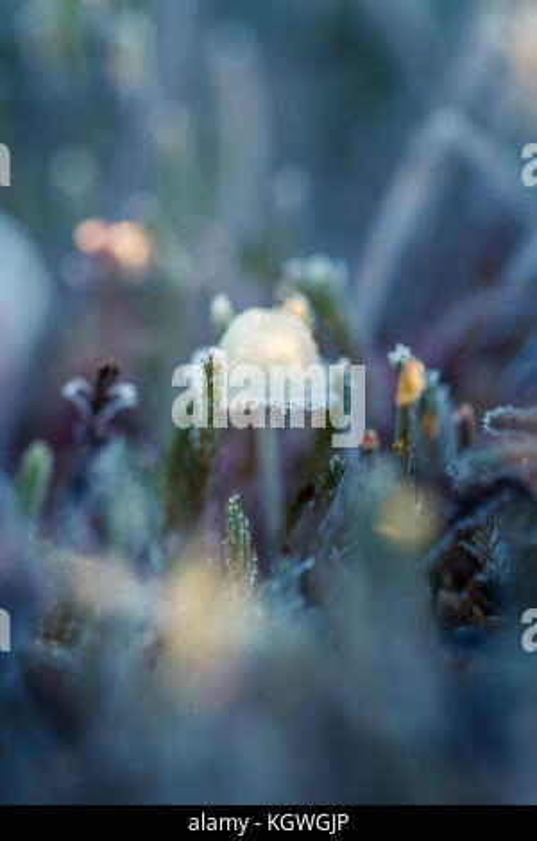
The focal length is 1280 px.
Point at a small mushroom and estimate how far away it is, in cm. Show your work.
Pixel: (267, 355)
Edge pixels: (271, 310), (272, 550)
Apparent size = √((272 − 271)² + (550 − 310)²) = 240 px
Real size ≈ 2.7 cm
Distance = focal length × real size ÷ apparent size = 1280 × 2.7 ÷ 240 = 14.4 cm
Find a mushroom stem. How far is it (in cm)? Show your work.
Pixel: (269, 487)
Edge pixels: (267, 426), (269, 562)
Apparent size = √((269 − 267)² + (562 − 426)²) = 136 px
Real size ≈ 1.7 cm
Distance = focal length × real size ÷ apparent size = 1280 × 1.7 ÷ 136 = 16.0 cm
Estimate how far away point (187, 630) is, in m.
0.136
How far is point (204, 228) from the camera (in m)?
0.213
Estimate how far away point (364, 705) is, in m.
0.126
